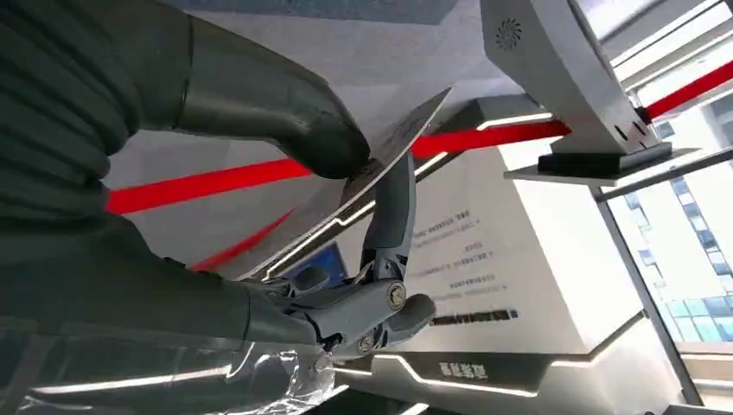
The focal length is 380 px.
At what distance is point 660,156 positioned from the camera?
1025mm
